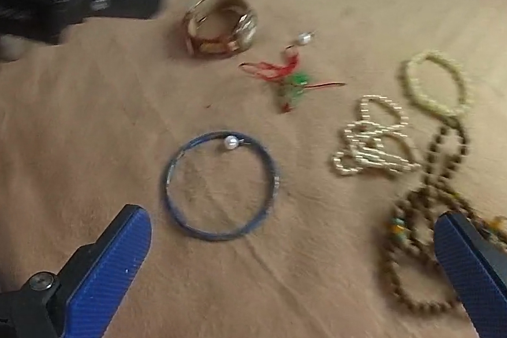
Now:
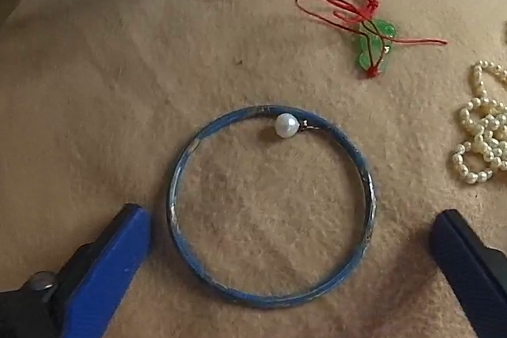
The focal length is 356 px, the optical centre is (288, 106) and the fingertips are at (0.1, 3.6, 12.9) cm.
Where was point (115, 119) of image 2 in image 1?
[135, 141]
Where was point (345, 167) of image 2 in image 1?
[263, 165]
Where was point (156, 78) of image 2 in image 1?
[159, 116]
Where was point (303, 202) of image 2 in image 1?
[239, 184]
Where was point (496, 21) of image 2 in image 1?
[394, 61]
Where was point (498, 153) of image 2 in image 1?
[365, 156]
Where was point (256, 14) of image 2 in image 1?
[220, 75]
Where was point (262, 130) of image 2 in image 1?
[218, 145]
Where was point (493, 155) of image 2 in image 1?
[361, 157]
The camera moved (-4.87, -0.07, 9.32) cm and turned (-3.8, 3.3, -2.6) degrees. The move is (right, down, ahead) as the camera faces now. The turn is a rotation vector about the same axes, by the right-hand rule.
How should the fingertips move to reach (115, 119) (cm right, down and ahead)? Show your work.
In image 1: (135, 141)
Lens distortion: too large to triangulate
Estimated depth ≈ 12.5 cm
Right of the camera ≈ -6.6 cm
Down from the camera ≈ 0.5 cm
Offset = (right, down, depth) - fingertips = (-6.6, 0.5, 12.5) - (0.1, 3.6, 12.9) = (-6.7, -3.1, -0.4) cm
Between the fingers? no
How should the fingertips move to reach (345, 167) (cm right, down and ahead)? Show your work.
In image 1: (263, 165)
Lens distortion: small
With the camera's turn undone = (263, 165) rotated by (3.8, -3.3, 2.6) degrees = (240, 140)
Shift in x = 240 - 345 = -105 px
Pixels from centre = 240 - 288 = -48 px
Depth = (focal length * move right - pixels from centre * move ahead) / shift = (356 * (-4.87) - (-48) * 9.32) / (-105) = (-1733.72 - (-447.36)) / (-105) = -1286.36 / (-105) = 12.3 cm
Right of the camera = (x - centre x) * depth / focal length = (345 - 288) * 12.3 / 356 = 2.0 cm
Down from the camera = (y - centre y) * depth / focal length = (167 - 106) * 12.3 / 356 = 2.1 cm
Offset = (right, down, depth) - fingertips = (2.0, 2.1, 12.3) - (0.1, 3.6, 12.9) = (1.9, -1.5, -0.6) cm
Between the fingers? maybe
